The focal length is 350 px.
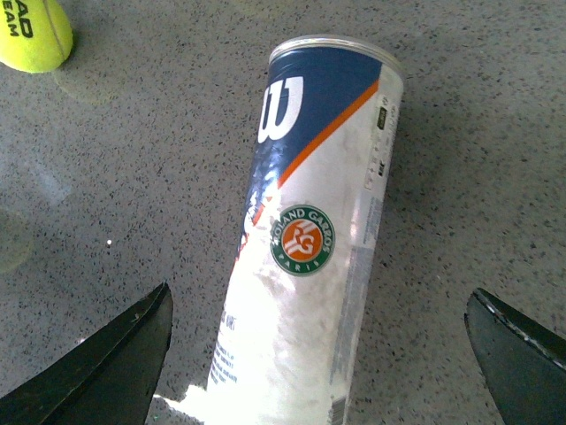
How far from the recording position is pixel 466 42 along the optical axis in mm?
215

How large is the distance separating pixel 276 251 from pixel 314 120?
0.06 meters

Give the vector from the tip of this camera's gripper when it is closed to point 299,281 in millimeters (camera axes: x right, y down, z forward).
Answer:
(-1, 5, 53)

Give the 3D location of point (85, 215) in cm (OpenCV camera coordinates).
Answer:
(-16.4, -0.1, 29.0)

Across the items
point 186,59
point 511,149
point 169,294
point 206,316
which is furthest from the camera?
point 186,59

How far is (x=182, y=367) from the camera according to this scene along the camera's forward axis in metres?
0.24

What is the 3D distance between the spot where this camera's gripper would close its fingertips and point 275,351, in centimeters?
6.5

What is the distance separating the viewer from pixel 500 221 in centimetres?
19.5

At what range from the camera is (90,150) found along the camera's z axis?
11.74 inches

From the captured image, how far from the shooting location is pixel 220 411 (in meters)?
0.16

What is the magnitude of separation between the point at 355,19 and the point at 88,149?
0.776 ft

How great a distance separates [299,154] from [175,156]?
14.5cm

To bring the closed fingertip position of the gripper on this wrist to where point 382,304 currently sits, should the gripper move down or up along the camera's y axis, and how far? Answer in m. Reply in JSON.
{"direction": "down", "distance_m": 0.029}

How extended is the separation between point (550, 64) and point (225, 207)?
0.22m

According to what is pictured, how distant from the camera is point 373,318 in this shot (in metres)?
0.21

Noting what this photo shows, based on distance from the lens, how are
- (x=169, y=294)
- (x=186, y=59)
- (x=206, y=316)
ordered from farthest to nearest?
(x=186, y=59) → (x=206, y=316) → (x=169, y=294)

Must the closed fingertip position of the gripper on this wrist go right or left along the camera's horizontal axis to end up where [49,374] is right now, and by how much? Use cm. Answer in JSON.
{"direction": "left", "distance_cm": 5.2}

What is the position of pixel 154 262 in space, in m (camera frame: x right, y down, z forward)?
(-0.096, 0.034, 0.262)

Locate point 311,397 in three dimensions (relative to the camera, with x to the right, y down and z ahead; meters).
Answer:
(0.012, 0.078, 0.150)

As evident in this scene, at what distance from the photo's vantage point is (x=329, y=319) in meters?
0.15

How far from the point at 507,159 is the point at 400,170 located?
5.8 cm

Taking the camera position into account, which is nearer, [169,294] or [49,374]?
[49,374]

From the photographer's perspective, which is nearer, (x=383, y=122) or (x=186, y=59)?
(x=383, y=122)

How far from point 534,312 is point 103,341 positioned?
20.5 cm

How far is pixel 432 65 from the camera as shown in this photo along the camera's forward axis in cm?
21.9

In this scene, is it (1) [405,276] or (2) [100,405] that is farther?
(1) [405,276]

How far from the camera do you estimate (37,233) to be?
1.000 feet
